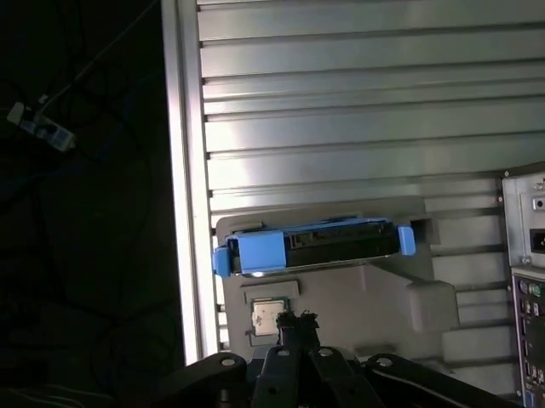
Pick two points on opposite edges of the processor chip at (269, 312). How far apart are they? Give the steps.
Physical size ≈ 3.5 cm
Edge pixels: (269, 299), (269, 335)
Apparent size = 335 − 299 = 36 px
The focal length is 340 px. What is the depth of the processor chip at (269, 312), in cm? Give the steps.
Distance from the camera = focal length × physical size / apparent size = 340 × 3.5 / 36 = 33.1 cm
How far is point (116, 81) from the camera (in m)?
1.125
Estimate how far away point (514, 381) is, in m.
0.351
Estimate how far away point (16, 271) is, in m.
1.084
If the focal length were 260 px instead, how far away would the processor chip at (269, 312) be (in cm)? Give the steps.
Distance from the camera = focal length × physical size / apparent size = 260 × 3.5 / 36 = 25.3 cm
